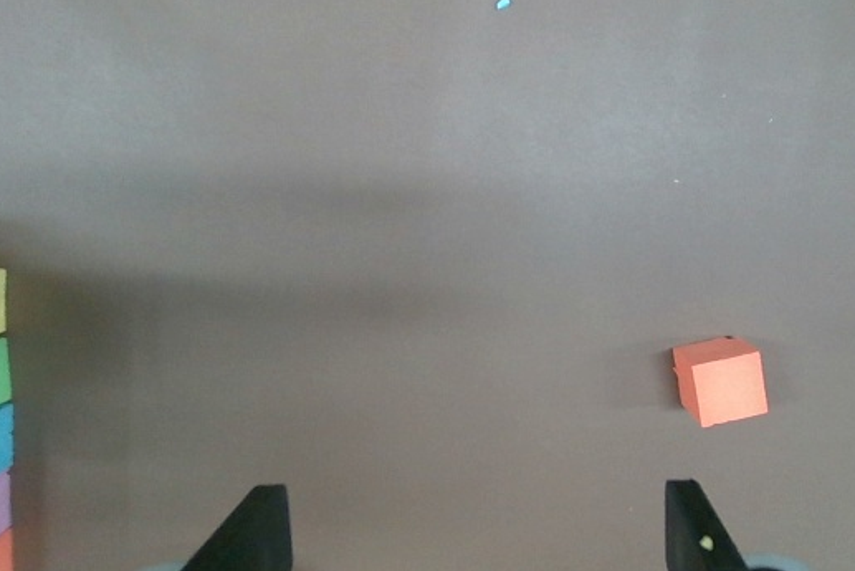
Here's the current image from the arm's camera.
| required jaw opening for the orange block at x=721, y=369 | 7.3 cm. |
| distance camera to the orange block at x=721, y=369 | 55.9 cm. |
